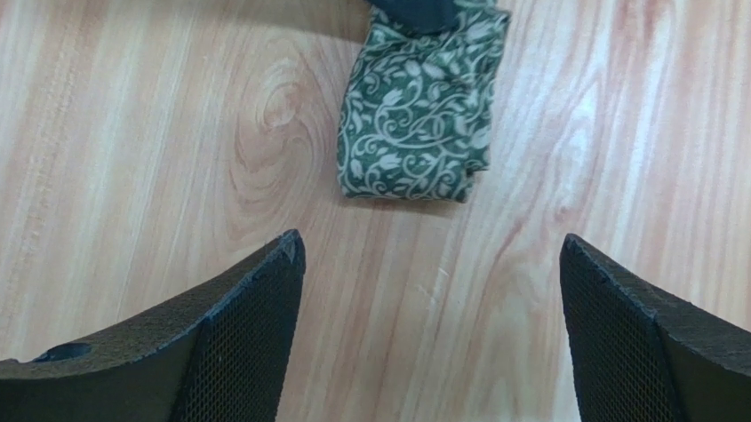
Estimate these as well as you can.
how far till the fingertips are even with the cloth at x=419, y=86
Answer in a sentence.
The remaining forward travel before the fingers are even with the cloth at x=419, y=86 is 4.4 cm.

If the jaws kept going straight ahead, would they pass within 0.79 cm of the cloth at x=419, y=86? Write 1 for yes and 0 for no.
0

